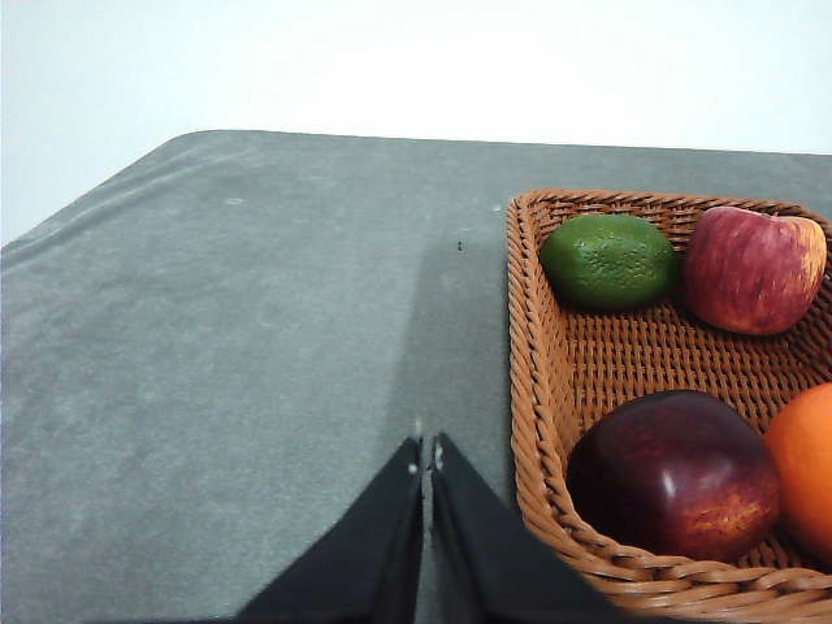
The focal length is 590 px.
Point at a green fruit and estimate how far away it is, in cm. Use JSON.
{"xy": [610, 258], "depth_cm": 34.0}
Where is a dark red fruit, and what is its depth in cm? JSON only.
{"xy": [675, 475], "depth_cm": 19.0}
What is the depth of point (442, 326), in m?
0.376
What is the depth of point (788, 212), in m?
0.380
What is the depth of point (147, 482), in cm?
26.6
